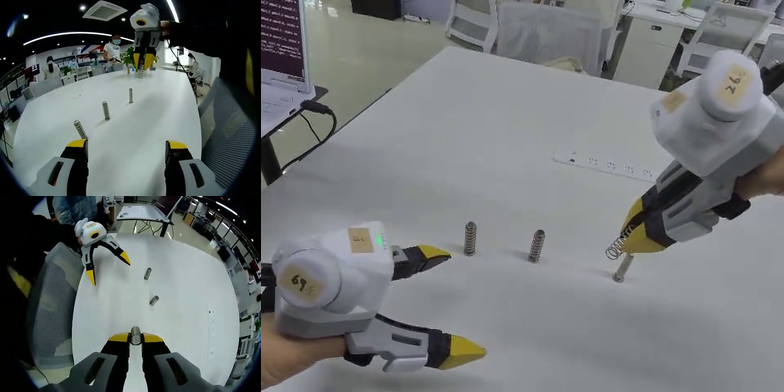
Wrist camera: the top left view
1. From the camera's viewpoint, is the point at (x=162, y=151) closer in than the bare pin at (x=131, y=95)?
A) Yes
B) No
A)
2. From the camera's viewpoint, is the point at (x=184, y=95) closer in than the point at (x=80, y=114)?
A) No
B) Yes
A)
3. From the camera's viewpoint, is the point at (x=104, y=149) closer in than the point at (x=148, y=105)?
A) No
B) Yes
B)
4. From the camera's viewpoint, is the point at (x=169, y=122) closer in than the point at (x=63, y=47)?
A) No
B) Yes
B)
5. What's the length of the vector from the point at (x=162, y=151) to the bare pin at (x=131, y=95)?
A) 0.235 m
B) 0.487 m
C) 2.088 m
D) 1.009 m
A)
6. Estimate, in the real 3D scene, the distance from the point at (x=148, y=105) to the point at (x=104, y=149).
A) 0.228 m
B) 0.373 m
A)
